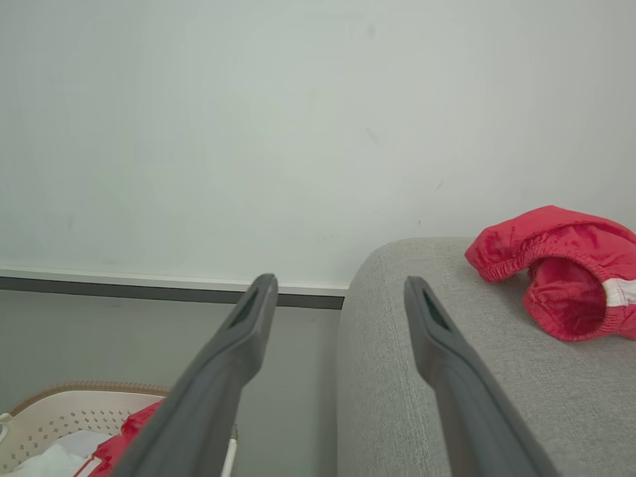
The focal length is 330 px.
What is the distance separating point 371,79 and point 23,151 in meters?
0.695

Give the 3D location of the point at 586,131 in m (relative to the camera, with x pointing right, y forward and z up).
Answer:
(0.527, 0.593, 0.213)

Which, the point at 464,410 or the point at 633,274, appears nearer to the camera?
the point at 464,410

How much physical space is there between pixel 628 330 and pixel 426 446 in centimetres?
19.8

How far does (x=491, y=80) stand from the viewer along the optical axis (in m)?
0.568

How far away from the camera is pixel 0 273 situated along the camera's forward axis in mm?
797

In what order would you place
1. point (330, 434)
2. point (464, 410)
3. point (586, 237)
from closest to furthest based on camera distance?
point (464, 410) < point (586, 237) < point (330, 434)

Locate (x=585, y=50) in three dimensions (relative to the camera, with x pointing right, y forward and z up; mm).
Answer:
(470, 532, 334)

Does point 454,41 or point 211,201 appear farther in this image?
point 211,201

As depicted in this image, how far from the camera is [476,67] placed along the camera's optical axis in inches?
22.05

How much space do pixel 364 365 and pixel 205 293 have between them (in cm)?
59.2

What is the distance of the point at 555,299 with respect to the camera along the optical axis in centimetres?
25.1

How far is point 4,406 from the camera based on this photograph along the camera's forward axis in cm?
55.4

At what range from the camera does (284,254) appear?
757mm

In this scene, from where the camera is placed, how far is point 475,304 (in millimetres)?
307

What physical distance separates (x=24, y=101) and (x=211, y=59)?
366 mm

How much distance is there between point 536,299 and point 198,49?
0.627 meters

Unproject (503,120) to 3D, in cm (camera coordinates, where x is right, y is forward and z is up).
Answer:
(35.2, 59.6, 22.6)

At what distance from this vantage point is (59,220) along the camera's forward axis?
2.426 ft

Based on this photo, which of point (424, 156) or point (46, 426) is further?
point (424, 156)

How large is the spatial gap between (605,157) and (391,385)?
2.284 feet

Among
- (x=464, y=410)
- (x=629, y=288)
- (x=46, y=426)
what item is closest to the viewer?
(x=464, y=410)

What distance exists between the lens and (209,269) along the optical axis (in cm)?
78.7
